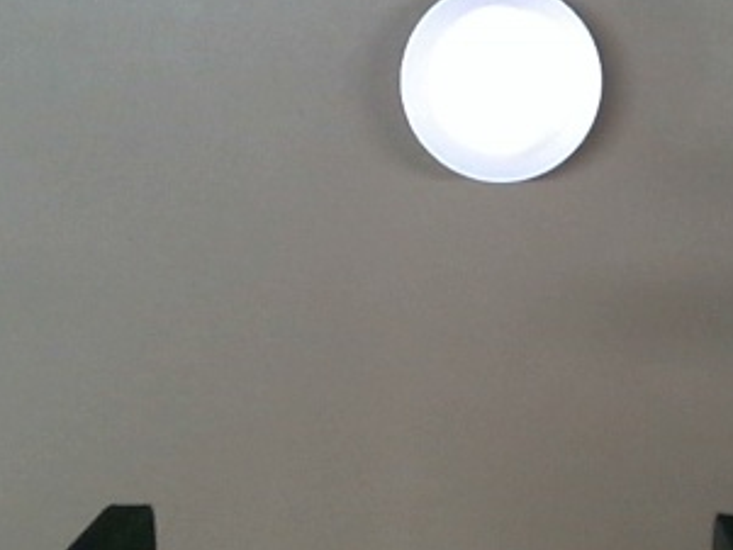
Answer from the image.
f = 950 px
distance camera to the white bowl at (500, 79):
23 in
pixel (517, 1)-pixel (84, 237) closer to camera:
Pixel (517, 1)
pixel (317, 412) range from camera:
26 in
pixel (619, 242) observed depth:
24 in
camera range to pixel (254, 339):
26 in
